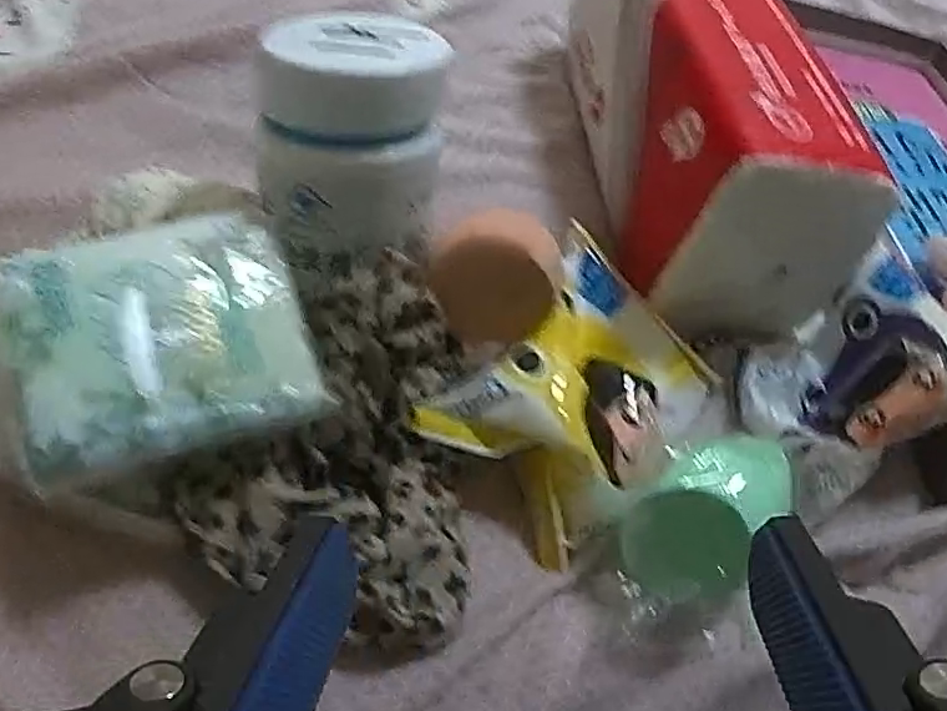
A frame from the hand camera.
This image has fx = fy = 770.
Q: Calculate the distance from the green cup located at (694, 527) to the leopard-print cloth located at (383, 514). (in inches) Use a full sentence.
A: distance from the green cup located at (694, 527) to the leopard-print cloth located at (383, 514) is roughly 3.3 inches
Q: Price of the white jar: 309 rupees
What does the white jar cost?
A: The white jar costs 309 rupees.
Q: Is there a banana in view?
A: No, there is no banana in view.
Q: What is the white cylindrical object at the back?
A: It is a white plastic jar with a screw-on lid.
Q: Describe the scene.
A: A gripper with dark blue-lined jaws reaches toward assorted items on a pinkish cloth. They include a white jar, a clear-wrapped green and white pack, a spotted fabric item, a red and white box, a round orange-brown object, a light green object and some colorful packets with faces on them.
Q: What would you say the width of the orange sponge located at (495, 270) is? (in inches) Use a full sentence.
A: Measured across, the orange sponge located at (495, 270) comes to 1.4 inches.
